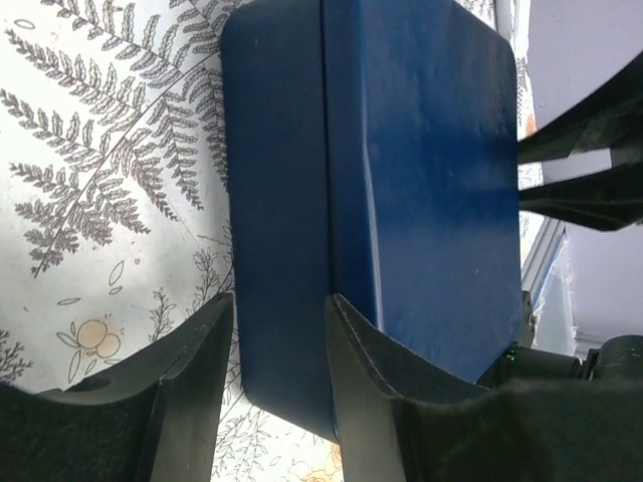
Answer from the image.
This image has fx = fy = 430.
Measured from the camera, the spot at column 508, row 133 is 10.5 in away.
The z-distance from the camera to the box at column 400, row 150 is 6.5 in.
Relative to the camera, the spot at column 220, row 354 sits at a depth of 4.7 in.
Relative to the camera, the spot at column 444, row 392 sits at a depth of 2.7 in.
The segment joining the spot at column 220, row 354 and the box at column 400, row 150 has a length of 3.9 in.
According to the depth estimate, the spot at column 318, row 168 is 6.0 in from the camera.
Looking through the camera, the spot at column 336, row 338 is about 4.8 in away.
